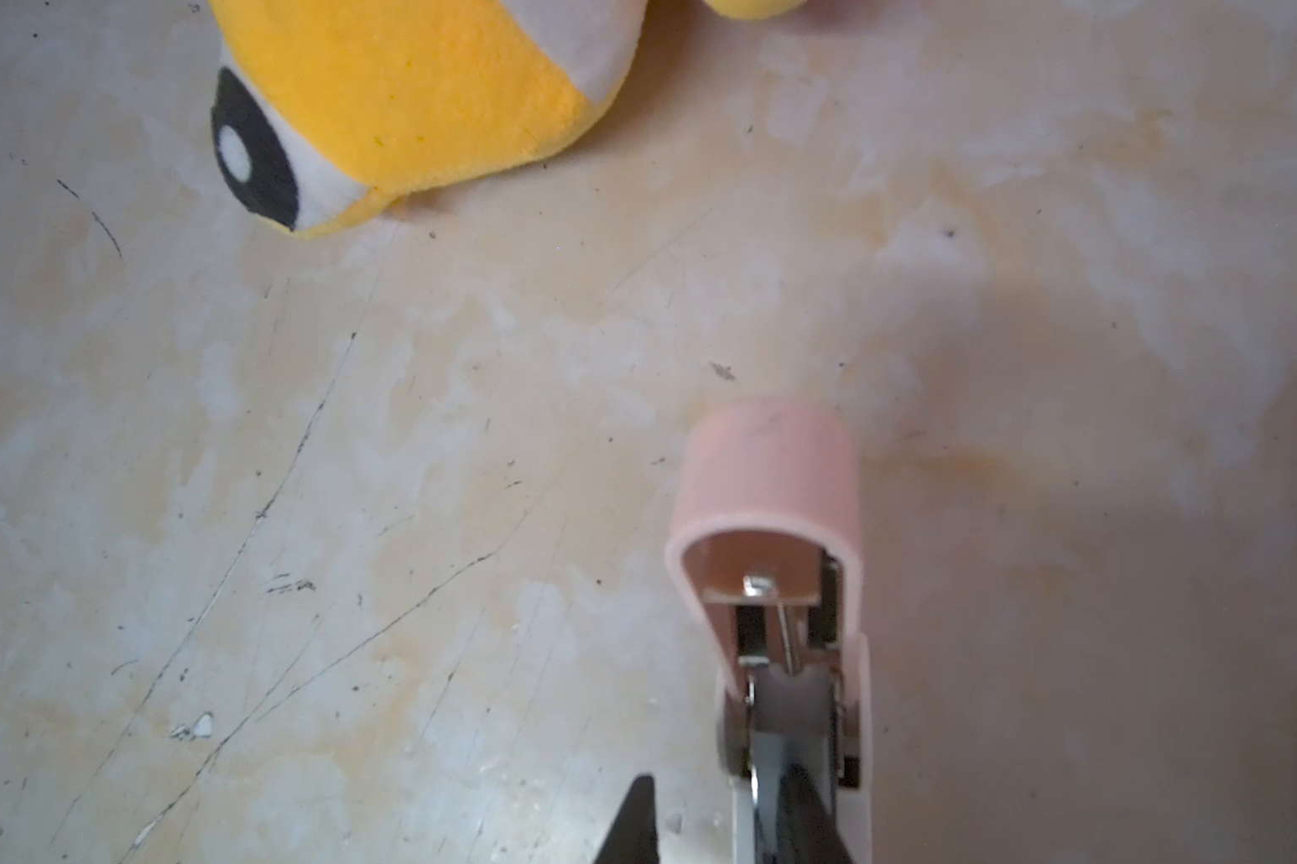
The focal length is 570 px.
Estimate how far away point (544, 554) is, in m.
0.140
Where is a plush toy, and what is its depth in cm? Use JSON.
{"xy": [373, 99], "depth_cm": 10.5}
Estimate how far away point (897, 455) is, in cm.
12.3
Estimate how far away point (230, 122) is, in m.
0.120
